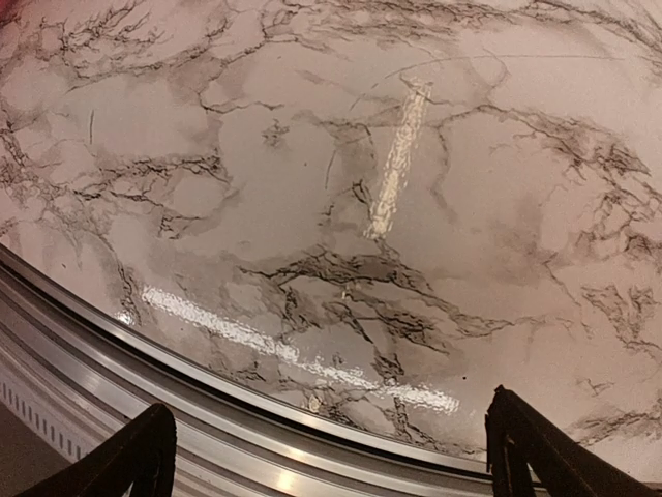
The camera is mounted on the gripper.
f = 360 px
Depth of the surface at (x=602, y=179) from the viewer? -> 174 mm
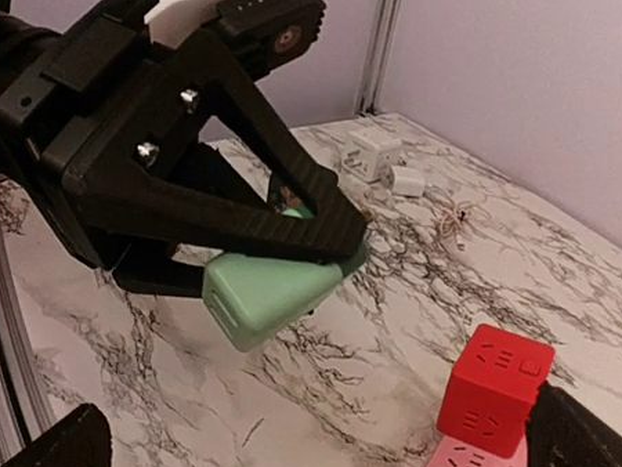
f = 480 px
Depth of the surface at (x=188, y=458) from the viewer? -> 290 mm
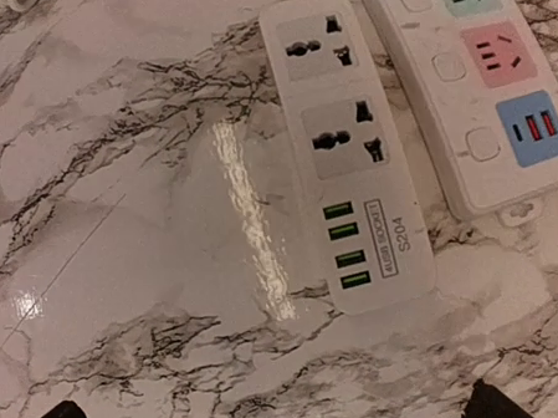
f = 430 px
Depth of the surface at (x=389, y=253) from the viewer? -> 183 mm
